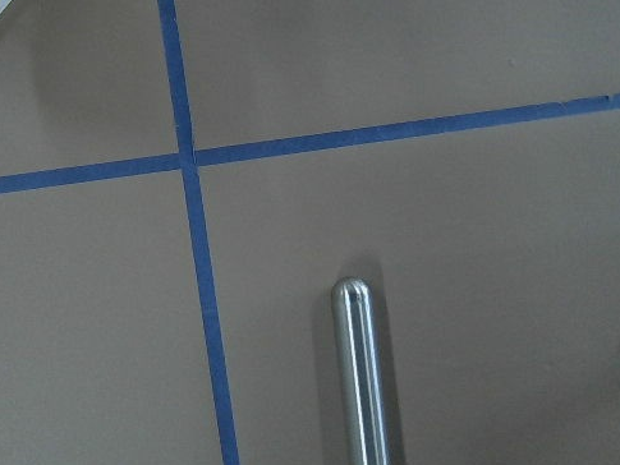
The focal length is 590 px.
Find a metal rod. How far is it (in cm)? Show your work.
Location: (350, 293)
Edges: (342, 387), (379, 383)
Size in pixels = sqrt((379 - 342)^2 + (387 - 383)^2) = 37 px
Real size: about 2.2 cm
Distance = focal length * real size / size in pixels = 590 * 2.2 / 37 = 35.1 cm
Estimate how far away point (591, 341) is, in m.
0.375
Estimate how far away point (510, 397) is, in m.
0.373
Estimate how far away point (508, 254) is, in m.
0.371
